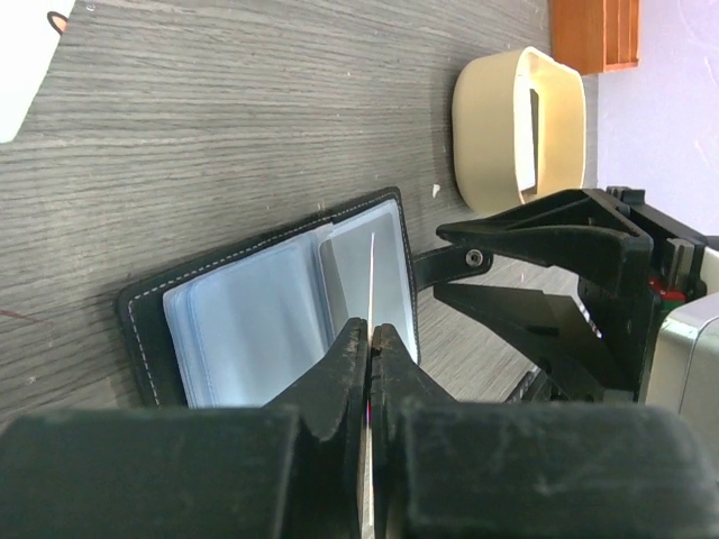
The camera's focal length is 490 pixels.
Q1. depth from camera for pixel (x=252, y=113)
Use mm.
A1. 174 mm

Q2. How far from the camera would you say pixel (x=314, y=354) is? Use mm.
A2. 191 mm

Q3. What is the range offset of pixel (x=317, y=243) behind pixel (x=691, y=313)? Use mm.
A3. 70 mm

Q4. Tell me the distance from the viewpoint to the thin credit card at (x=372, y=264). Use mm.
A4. 221 mm

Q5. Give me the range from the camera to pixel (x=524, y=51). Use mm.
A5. 275 mm

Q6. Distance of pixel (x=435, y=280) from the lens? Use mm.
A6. 279 mm

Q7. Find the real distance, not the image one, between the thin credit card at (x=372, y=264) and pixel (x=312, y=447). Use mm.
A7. 179 mm

